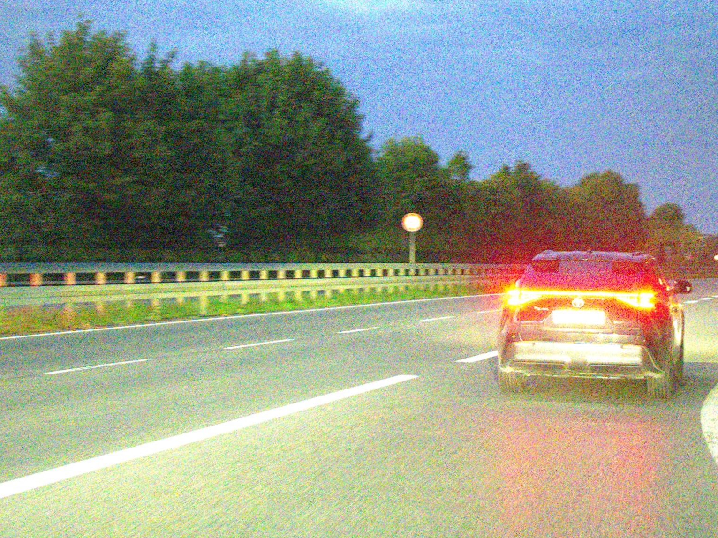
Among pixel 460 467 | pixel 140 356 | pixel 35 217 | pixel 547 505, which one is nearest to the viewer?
pixel 547 505

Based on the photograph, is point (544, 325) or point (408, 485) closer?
point (408, 485)

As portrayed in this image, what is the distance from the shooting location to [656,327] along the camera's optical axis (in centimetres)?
1613

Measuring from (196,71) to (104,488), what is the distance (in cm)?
6939

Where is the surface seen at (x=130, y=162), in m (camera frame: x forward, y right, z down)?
(70.50, -10.05, -4.64)

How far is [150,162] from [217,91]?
9.45 m

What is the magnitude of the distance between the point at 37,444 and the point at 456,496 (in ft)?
11.4

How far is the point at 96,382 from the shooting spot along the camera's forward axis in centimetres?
1689

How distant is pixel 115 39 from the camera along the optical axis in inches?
2831

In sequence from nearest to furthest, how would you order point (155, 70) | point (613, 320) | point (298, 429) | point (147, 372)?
point (298, 429) → point (613, 320) → point (147, 372) → point (155, 70)

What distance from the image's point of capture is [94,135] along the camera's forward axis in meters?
66.8

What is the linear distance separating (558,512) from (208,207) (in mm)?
69568

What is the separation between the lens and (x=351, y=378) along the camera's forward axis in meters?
18.3

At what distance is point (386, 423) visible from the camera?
14.0 metres

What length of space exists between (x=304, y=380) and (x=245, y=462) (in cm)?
659

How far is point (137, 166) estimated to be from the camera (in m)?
69.9

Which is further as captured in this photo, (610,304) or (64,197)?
(64,197)

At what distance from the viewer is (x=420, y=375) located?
19112 millimetres

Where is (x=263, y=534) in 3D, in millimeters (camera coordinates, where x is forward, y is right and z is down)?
(8440, -499, 1386)

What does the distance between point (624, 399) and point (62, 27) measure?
58571 mm

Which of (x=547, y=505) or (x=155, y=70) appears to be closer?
(x=547, y=505)

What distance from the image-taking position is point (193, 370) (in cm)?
1864

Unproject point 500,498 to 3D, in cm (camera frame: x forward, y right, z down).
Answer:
(988, 87, 140)
